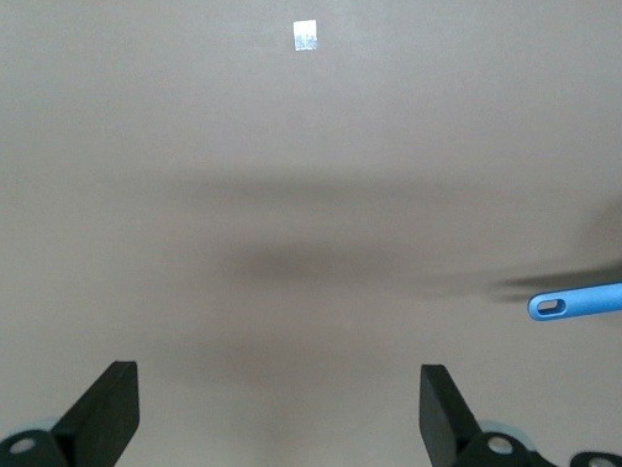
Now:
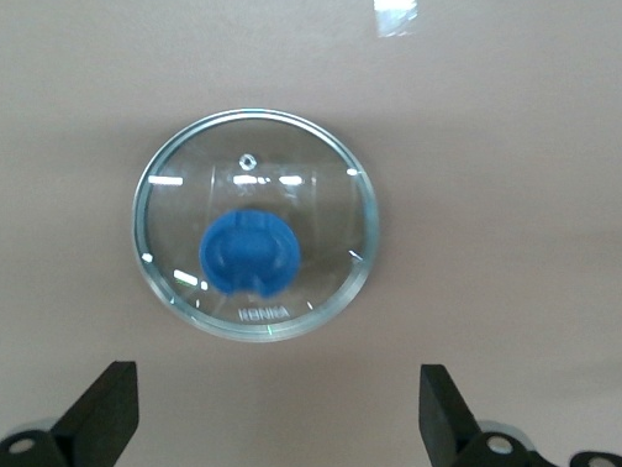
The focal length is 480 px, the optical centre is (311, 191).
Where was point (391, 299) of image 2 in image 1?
[304, 217]
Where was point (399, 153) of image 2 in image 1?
[307, 122]
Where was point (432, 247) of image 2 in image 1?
[329, 184]
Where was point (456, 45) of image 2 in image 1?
[341, 56]
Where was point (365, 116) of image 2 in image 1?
[286, 98]
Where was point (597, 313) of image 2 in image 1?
[443, 237]
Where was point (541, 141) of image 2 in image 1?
[397, 118]
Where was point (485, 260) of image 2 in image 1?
[364, 195]
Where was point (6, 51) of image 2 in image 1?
[80, 51]
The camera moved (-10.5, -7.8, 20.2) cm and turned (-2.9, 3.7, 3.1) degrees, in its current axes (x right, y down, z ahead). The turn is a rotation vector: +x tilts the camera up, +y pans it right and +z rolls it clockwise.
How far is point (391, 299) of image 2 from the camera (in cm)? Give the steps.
Same point in image 1: (304, 217)
Lens distortion: small
Corrected for the turn = (304, 217) rotated by (2.9, -3.7, -3.1) degrees = (274, 194)
Shift in x = 274 - 391 = -117 px
Pixels from centre = 274 - 311 = -37 px
Depth = (focal length * move right - pixels from centre * move ahead) / shift = (480 * (-10.5) - (-37) * 20.2) / (-117) = (-5040 - (-747.4)) / (-117) = -4292.6 / (-117) = 36.7 cm
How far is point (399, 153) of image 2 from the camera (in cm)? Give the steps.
Same point in image 1: (307, 122)
Lens distortion: small
Corrected for the turn = (307, 122) rotated by (2.9, -3.7, -3.1) degrees = (271, 98)
Shift in x = 271 - 399 = -128 px
Pixels from centre = 271 - 311 = -40 px
Depth = (focal length * move right - pixels from centre * move ahead) / shift = (480 * (-10.5) - (-40) * 20.2) / (-128) = (-5040 - (-808)) / (-128) = -4232 / (-128) = 33.1 cm
